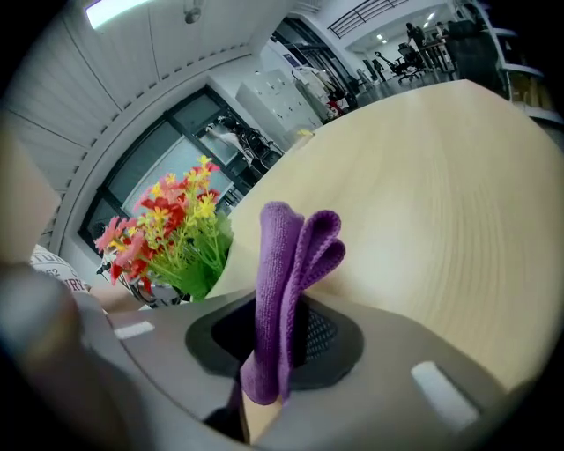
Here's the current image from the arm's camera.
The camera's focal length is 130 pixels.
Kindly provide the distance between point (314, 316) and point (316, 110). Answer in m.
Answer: 3.2
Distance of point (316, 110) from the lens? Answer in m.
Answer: 2.2
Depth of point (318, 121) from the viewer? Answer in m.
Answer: 2.1
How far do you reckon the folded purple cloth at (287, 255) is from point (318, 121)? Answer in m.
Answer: 2.9
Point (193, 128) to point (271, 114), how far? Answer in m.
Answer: 1.4
